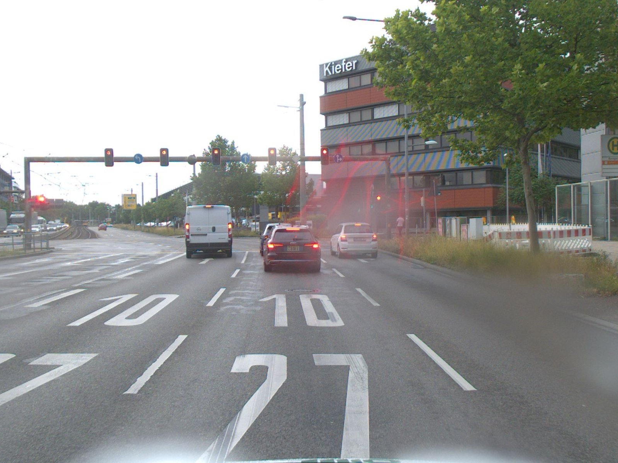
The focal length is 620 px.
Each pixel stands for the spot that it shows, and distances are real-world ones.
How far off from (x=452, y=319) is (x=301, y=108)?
44.8 metres

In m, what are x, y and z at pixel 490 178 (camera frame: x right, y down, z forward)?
(18.55, -5.22, 63.36)

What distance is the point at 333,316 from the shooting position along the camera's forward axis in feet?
33.8

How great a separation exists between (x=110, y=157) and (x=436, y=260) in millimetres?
23590

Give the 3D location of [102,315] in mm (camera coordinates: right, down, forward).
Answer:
(-3337, 1298, 10130)

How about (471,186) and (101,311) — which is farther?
(471,186)

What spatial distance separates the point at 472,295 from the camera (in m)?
13.0

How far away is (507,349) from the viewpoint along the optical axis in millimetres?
7699

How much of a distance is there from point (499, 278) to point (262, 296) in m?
6.19

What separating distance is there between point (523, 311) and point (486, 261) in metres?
6.21

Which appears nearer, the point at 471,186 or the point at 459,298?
the point at 459,298

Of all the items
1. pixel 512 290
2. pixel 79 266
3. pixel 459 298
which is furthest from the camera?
pixel 79 266

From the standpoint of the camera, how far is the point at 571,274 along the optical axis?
13.5m

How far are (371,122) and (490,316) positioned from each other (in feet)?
210

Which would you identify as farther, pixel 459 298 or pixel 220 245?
pixel 220 245

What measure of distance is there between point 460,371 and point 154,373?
323 centimetres

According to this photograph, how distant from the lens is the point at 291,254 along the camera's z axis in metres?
19.0

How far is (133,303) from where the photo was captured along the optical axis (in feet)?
39.0

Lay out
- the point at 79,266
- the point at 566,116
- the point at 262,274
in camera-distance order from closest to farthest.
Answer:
the point at 566,116 < the point at 262,274 < the point at 79,266

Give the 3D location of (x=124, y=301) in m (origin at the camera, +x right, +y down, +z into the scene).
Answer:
(-3.54, 1.27, 12.04)

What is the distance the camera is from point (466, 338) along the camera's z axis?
332 inches

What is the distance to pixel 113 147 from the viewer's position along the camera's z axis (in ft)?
124

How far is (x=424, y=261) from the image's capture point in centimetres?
2205
